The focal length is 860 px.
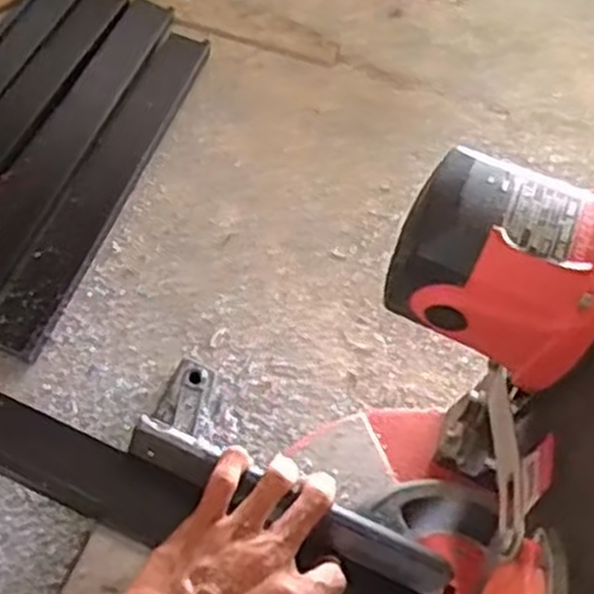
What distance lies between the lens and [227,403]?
67.1 centimetres

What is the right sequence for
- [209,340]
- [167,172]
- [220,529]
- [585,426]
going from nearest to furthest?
[585,426] < [220,529] < [209,340] < [167,172]

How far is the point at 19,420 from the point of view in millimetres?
545

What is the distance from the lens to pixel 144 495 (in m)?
0.55

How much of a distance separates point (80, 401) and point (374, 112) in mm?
407

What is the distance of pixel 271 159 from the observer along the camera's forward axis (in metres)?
0.81

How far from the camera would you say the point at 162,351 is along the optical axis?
0.68 metres

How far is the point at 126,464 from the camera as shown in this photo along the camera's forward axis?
1.793 feet

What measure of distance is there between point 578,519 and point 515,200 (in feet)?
0.54

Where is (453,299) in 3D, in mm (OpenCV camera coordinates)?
(82, 1, 474)

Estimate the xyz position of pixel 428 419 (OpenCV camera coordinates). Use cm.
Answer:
(9.0, 8.5, 63.1)

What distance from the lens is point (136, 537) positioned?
54.7cm

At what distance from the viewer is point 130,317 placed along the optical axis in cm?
69.4

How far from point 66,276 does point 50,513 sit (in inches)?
7.57

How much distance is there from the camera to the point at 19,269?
67.8cm

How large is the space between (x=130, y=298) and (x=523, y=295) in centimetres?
35.1

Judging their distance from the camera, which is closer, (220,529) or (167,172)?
(220,529)

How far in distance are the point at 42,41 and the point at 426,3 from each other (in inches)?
16.57

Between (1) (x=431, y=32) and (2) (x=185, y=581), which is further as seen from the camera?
(1) (x=431, y=32)

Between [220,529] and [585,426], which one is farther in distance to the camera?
[220,529]

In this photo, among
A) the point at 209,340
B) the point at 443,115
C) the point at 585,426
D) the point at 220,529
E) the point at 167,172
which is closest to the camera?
the point at 585,426

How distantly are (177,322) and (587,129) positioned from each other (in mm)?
476

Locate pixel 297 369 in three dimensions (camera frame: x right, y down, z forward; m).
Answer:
(-0.002, 0.058, 0.702)
